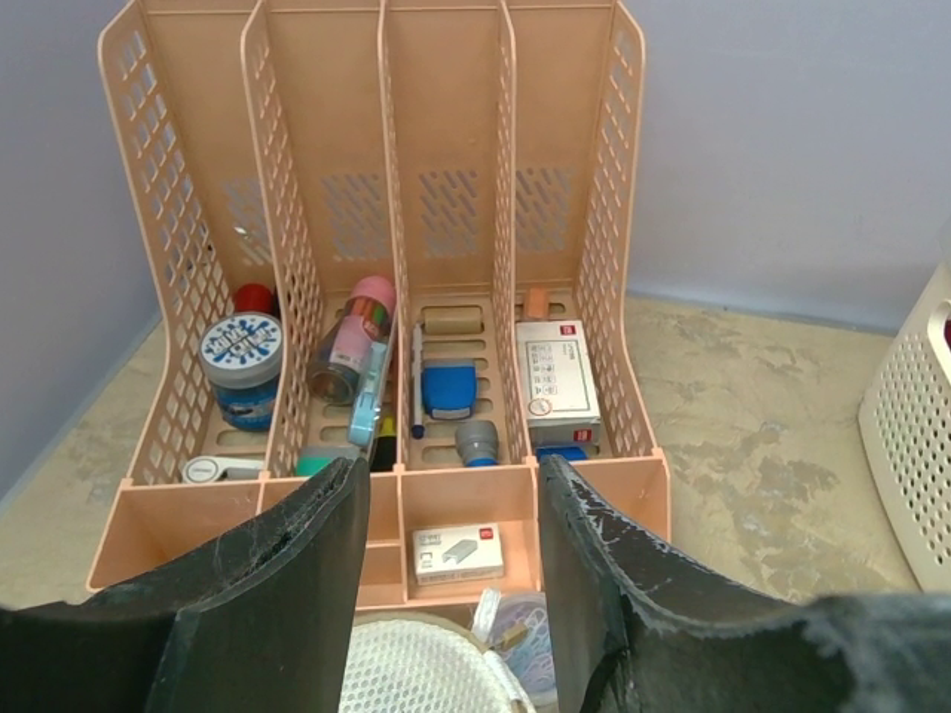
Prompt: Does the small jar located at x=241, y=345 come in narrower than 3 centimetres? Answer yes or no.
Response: no

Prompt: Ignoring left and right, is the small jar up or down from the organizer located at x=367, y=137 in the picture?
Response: down

